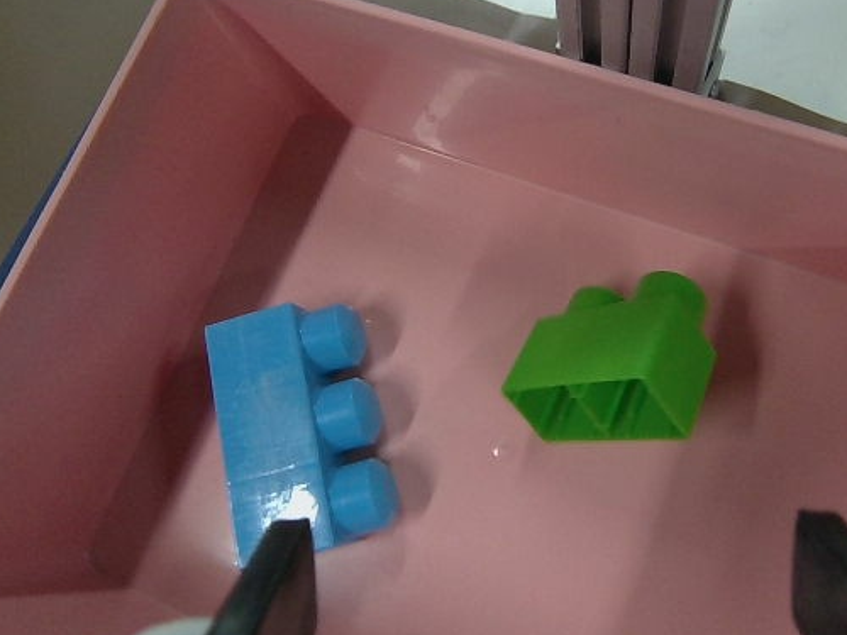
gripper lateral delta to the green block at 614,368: Right by 29 millimetres.
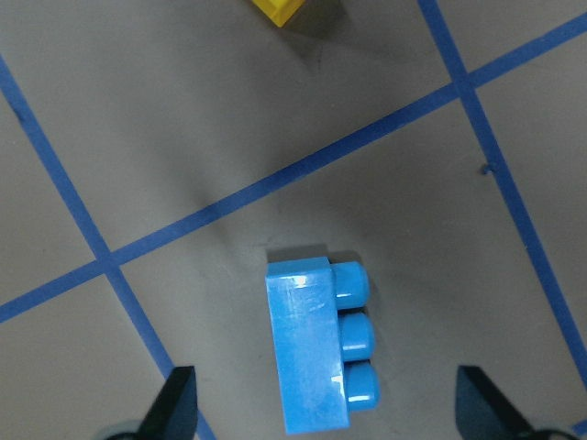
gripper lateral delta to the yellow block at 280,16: Left by 21 millimetres.
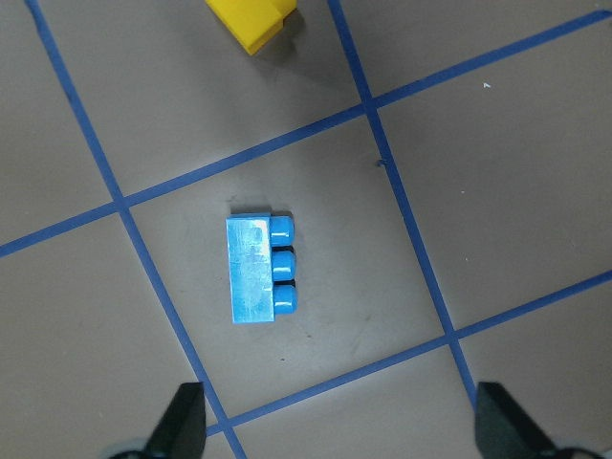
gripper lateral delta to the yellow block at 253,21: Left by 57 millimetres.
